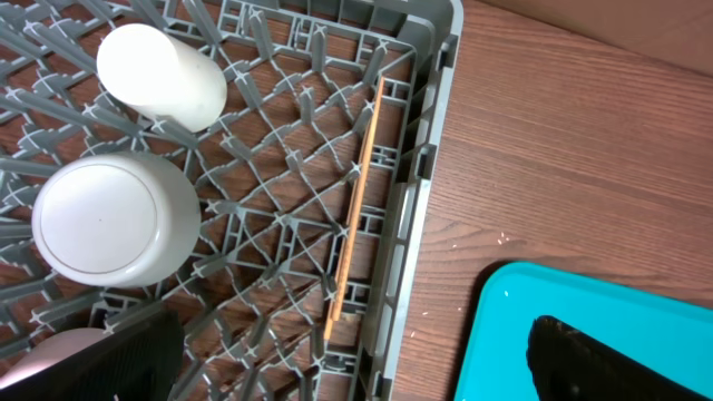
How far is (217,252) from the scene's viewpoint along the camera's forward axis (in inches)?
13.88

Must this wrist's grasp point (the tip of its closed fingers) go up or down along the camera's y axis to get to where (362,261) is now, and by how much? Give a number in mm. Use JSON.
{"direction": "down", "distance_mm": 29}

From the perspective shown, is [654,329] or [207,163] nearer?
[207,163]

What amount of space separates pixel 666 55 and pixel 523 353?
388mm

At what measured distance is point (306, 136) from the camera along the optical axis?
14.82 inches

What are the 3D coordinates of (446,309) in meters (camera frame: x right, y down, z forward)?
(0.096, 0.118, 0.395)

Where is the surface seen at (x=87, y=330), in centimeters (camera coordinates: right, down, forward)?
(-23.1, 11.0, 30.6)

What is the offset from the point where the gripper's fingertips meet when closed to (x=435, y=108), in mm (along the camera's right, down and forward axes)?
(64, -110, 202)

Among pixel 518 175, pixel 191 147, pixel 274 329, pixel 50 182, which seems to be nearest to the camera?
pixel 50 182

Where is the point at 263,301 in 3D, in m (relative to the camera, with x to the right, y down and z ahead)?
(-0.096, 0.101, 0.366)

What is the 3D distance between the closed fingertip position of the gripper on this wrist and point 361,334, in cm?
29.5

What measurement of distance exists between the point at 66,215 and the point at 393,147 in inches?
11.29

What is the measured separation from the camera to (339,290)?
1.107ft

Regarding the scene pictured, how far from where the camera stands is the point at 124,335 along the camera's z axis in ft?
0.246

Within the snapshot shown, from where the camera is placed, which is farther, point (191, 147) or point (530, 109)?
point (530, 109)

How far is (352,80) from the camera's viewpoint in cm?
38.3

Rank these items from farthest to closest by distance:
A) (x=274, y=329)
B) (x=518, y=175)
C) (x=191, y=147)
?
(x=518, y=175)
(x=274, y=329)
(x=191, y=147)

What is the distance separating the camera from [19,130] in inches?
13.48

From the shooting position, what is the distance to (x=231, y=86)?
1.182 ft

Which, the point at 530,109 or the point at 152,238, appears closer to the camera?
the point at 152,238

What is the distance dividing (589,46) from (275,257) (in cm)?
43.9

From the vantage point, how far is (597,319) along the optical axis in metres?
0.414

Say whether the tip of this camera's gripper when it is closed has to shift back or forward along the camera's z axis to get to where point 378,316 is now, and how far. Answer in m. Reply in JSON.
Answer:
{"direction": "forward", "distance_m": 0.225}

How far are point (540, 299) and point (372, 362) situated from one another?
0.713 ft

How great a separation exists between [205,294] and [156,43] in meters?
0.227

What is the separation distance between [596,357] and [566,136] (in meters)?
0.417

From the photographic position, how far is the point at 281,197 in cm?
37.0
